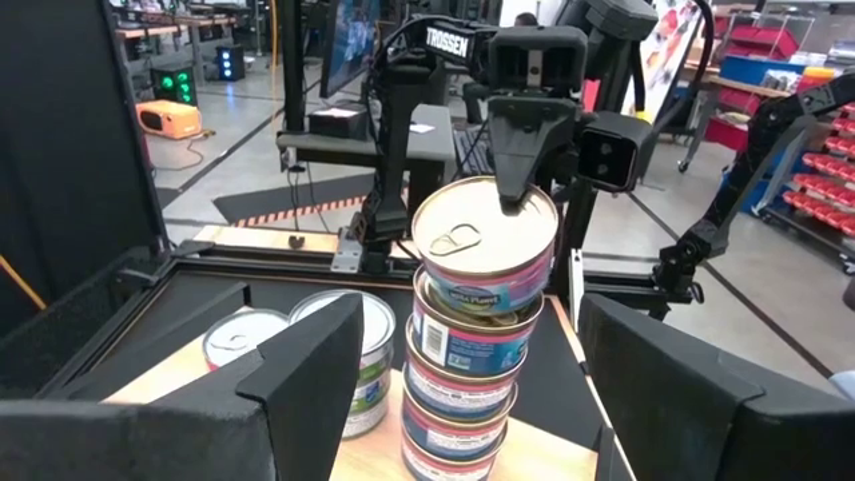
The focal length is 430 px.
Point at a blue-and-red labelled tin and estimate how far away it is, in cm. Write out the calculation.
Pixel: (458, 441)
Edges: (402, 422), (505, 422)
Apparent span = 505 - 402 = 103 px
Real span ≈ 7.6 cm
Distance from the camera = focal length * real span / apparent span = 430 * 7.6 / 103 = 31.7 cm
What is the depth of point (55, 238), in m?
1.61
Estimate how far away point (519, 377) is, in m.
0.65
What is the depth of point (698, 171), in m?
5.10
